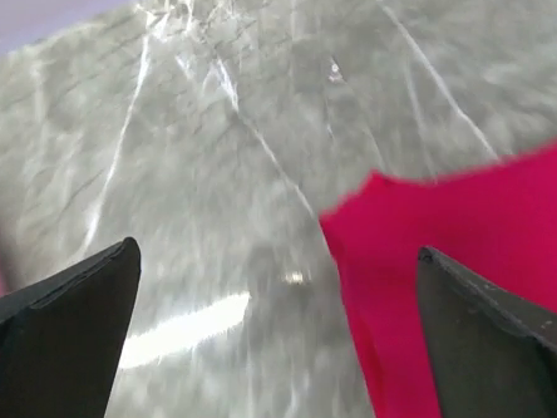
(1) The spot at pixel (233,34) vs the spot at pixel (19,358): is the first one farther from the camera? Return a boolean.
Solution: true
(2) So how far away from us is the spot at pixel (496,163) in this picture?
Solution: 10 in
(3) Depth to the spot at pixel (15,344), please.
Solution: 3 in
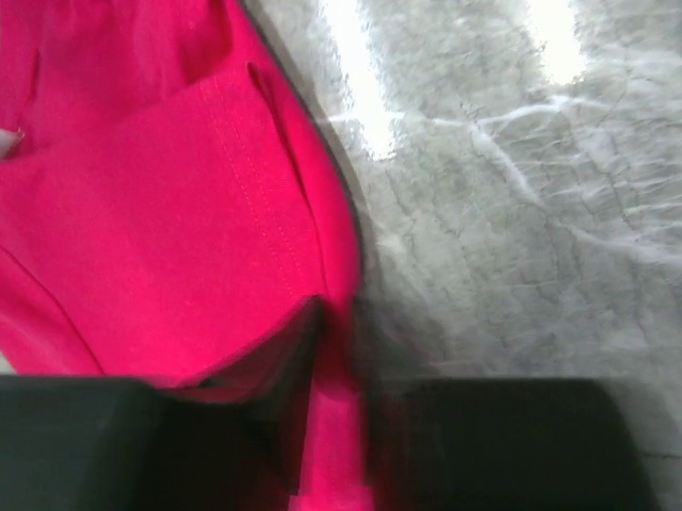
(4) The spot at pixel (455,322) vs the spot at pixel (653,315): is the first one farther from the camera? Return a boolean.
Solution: true
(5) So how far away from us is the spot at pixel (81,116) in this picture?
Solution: 7 in
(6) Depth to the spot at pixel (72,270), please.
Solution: 8 in
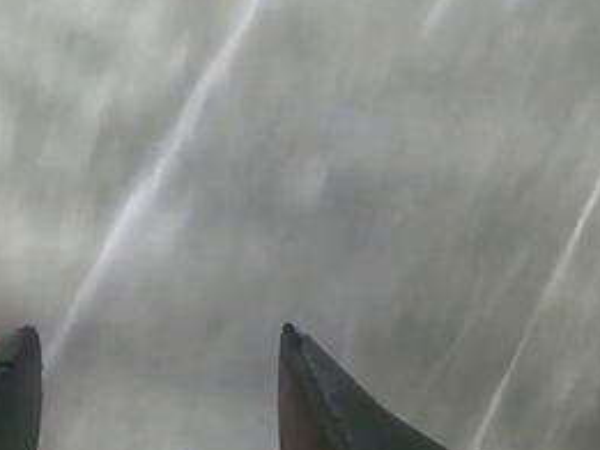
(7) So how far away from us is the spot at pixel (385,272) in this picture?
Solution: 9 in
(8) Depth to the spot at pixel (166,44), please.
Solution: 8 in
